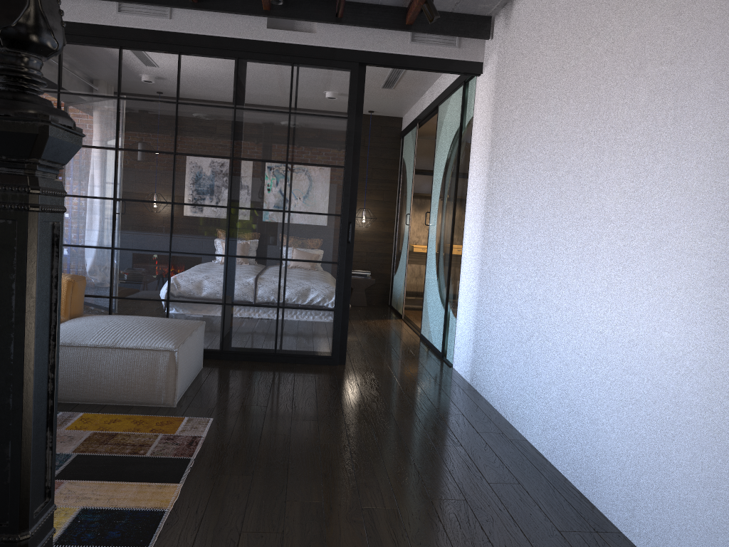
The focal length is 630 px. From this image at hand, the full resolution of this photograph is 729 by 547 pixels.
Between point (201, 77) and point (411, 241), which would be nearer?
point (201, 77)

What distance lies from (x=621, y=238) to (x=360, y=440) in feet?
5.37

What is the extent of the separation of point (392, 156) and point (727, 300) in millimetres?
7473

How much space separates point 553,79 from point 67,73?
3472 mm

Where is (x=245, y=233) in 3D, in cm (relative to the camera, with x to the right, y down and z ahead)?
(-92, -34, 489)

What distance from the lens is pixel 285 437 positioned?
3.26 metres

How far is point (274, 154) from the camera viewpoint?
4.86 m

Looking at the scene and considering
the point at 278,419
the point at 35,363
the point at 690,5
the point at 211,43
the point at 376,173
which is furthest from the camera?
the point at 376,173

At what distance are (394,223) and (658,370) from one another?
7067 millimetres

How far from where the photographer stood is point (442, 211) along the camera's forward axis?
19.7ft

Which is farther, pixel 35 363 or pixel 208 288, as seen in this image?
pixel 208 288

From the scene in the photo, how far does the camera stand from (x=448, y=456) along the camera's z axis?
3152 mm

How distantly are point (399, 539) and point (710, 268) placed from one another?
1.40m

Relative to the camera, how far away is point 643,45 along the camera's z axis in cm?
252

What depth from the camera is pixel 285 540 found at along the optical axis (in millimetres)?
2211

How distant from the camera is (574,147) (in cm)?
312

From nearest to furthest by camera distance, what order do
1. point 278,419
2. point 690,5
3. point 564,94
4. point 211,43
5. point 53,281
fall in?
point 53,281, point 690,5, point 564,94, point 278,419, point 211,43

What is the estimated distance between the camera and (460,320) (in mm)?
5109

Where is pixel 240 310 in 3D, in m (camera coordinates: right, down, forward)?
(-0.97, 0.26, 4.93)

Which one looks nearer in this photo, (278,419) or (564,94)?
(564,94)

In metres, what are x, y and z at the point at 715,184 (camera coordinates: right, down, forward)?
(1.13, -0.30, 2.03)

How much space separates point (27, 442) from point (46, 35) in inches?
30.3

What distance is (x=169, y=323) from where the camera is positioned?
13.7 ft
